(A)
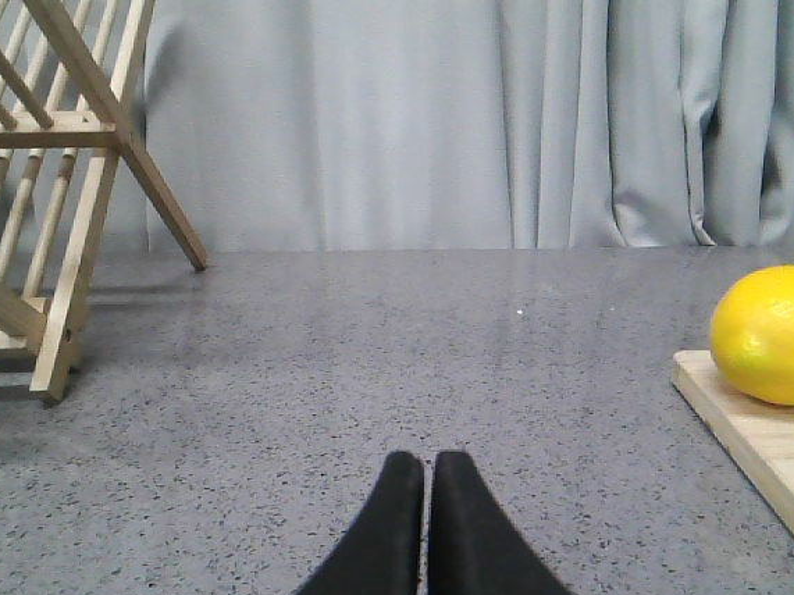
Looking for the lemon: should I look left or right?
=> right
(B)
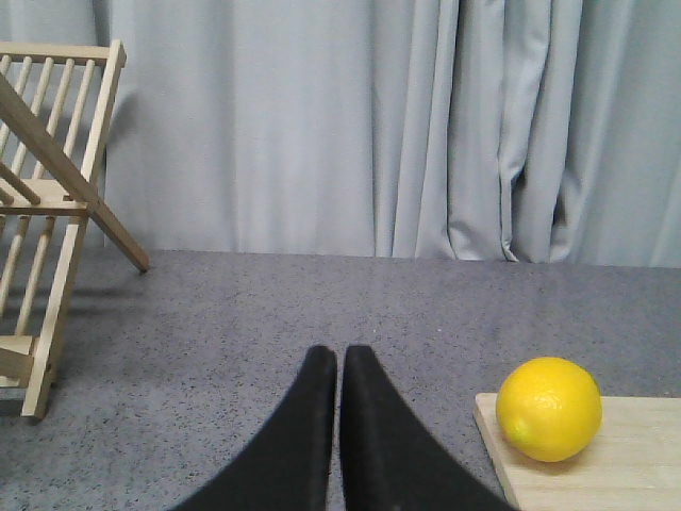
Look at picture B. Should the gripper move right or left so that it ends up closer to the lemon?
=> right
